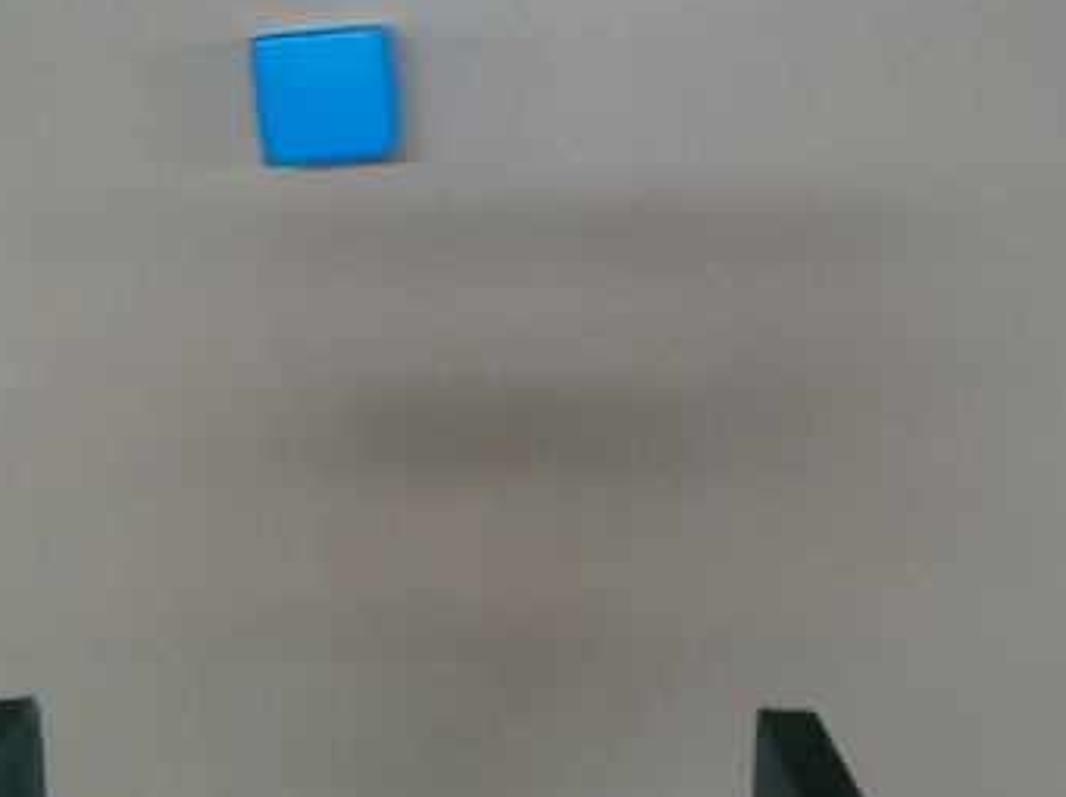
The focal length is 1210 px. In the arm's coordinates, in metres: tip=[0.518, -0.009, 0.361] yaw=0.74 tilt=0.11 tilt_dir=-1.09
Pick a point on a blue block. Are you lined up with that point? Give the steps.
Blue block: pixel (326, 85)
Spot straight below the gripper: (479, 240)
Offset right in the image ≈ -0.056 m
Offset up in the image ≈ 0.070 m
Image right, in the arm's axes = (cos(yaw), sin(yaw)) = (cos(0.74), sin(0.74)) = (0.738, 0.674)
Image up, in the arm's axes = (-sin(yaw), cos(yaw)) = (-0.674, 0.738)
Move = offset right · image right + offset up · image up = -0.056 · (0.738, 0.674) + 0.070 · (-0.674, 0.738) = (-0.089, 0.014) m
Goal = tip + move = (0.518, -0.009) + (-0.089, 0.014) = (0.429, 0.005) m
Length of the move = √((-0.089)² + 0.014²) = 0.090 m
Lined up (within 0.02 m)? 0.090 ≥ 0.02, so no
